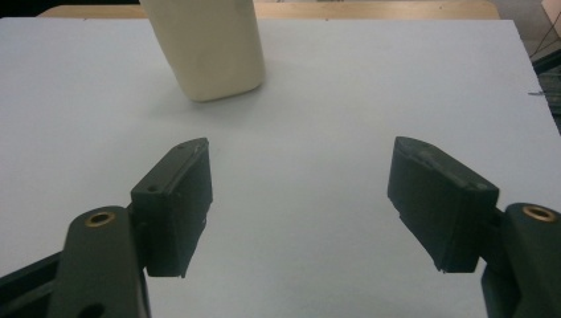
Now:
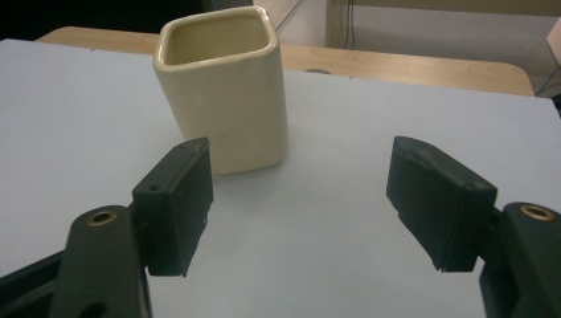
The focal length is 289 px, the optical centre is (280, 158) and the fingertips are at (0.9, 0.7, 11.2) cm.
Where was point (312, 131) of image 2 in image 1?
[289, 64]
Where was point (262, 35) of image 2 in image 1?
out of view
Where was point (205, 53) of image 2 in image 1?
out of view
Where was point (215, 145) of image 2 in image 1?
[193, 68]
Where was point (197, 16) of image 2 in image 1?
out of view
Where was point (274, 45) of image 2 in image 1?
out of view
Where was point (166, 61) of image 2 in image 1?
out of view
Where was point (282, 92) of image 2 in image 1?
[251, 11]
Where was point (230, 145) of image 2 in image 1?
[208, 67]
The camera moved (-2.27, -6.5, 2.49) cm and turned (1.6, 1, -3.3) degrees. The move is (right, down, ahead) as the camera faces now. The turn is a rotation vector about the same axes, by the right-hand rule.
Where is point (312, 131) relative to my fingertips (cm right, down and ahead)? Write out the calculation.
Match in image 1: (289, 64)
Lens distortion: small
With the camera's turn undone = (289, 64) rotated by (-1.6, -1, 3.3) degrees = (289, 73)
Parallax in y = 73 - 131 = -58 px
Pixels from centre = 73 - 158 = -85 px
Depth = (focal length * move down - pixels from centre * move ahead) / parallax = (289 * (-6.5) - (-85) * 2.49) / (-58) = (-1878.5 - (-211.65)) / (-58) = -1666.85 / (-58) = 28.7 cm
Right of the camera = (x - centre x) * depth / focal length = (312 - 280) * 28.7 / 289 = 3.2 cm
Down from the camera = (y - centre y) * depth / focal length = (131 - 158) * 28.7 / 289 = -2.7 cm
From the fingertips = (right, down, depth) - fingertips = (3.2, -2.7, 28.7) - (0.9, 0.7, 11.2) = (2.3, -3.4, 17.5) cm
Between the fingers? no
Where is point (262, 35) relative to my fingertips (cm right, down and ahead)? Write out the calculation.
Match in image 1: out of view, so can't triangulate
Depth by eye ~ 22.9 cm
Right of the camera ~ -1.4 cm
Down from the camera ~ -9.9 cm
From the fingertips = (right, down, depth) - fingertips = (-1.4, -9.9, 22.9) - (0.9, 0.7, 11.2) = (-2.3, -10.6, 11.7) cm
Between the fingers? no
